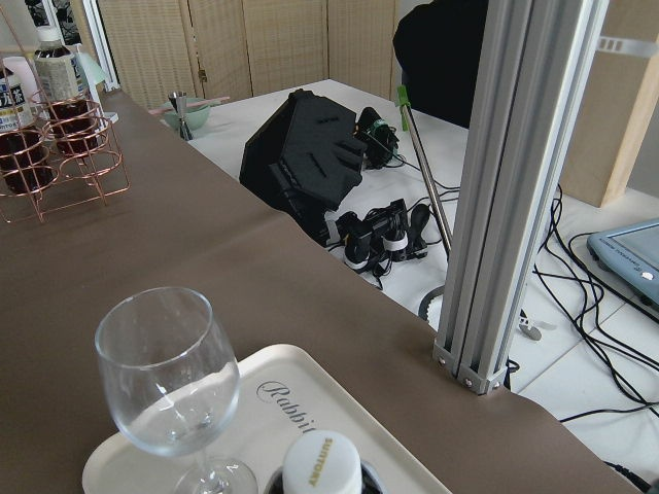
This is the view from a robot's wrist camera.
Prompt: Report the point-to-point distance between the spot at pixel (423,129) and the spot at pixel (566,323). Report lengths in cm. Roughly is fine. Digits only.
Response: 74

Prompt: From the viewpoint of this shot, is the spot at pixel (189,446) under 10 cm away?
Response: No

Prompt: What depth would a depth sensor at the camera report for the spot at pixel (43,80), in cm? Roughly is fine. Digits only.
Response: 75

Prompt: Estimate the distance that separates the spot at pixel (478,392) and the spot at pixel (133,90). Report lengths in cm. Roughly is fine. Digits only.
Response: 173

